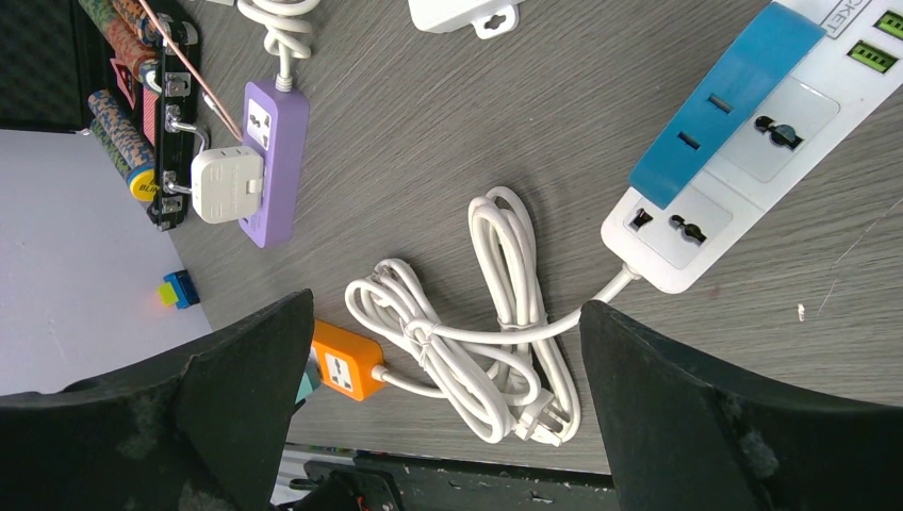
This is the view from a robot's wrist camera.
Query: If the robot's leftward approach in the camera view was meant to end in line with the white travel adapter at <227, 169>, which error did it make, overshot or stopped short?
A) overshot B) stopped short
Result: B) stopped short
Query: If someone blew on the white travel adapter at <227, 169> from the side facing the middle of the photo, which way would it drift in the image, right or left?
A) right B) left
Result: B) left
